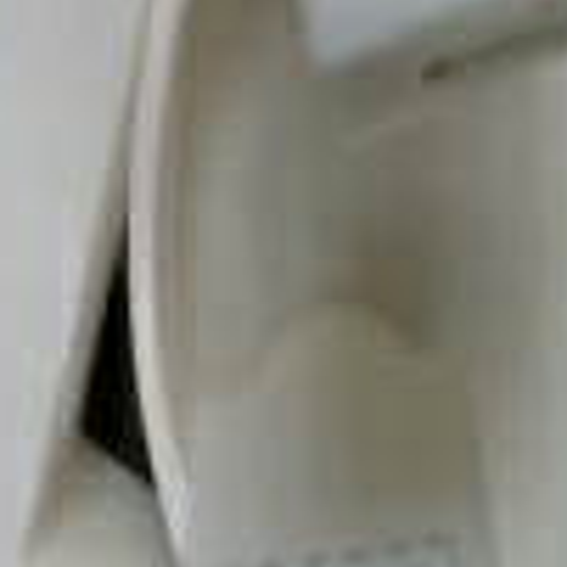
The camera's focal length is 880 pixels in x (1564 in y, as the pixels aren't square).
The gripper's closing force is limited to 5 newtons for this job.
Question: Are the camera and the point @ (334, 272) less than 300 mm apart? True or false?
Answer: True.

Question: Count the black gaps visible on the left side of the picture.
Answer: There is one black gap on the left side.

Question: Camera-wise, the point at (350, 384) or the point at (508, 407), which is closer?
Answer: The point at (350, 384).

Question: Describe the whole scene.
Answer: The photo is a blurry close-up of smooth, off-white and greyish surfaces, including a curved rim and a piece with a rounded top. A dark gap shows at the left, and a paler object with a dark mark on it juts in at the top right.

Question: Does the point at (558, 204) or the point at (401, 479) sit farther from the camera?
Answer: The point at (558, 204).

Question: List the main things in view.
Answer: In view are a long curved pale rim, a beige piece with a rounded bump on top, a pale object at the top right, a light surface on the left, a rounded pale shape at the bottom left, and a row of dark marks along the bottom edge.

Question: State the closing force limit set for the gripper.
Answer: The closing force limit is 5 newtons.

